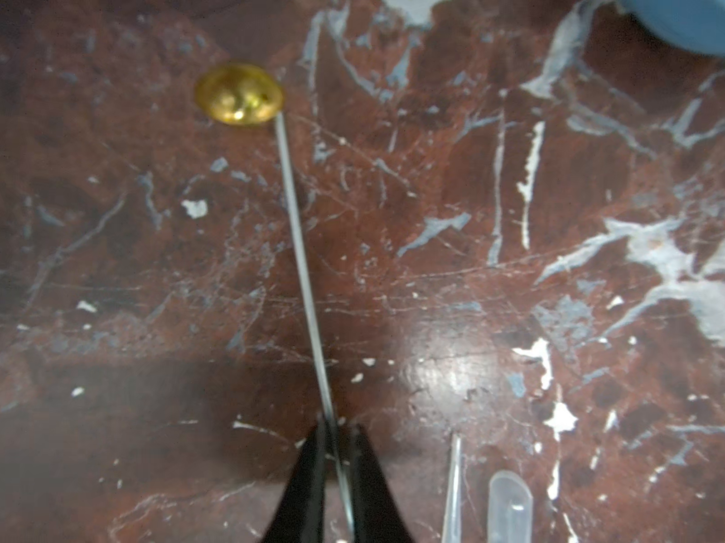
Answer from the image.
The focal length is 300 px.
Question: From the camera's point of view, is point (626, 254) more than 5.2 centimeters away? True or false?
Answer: true

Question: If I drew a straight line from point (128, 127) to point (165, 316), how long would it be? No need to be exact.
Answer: 5 centimeters

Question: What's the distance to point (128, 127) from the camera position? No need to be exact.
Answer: 7 centimeters

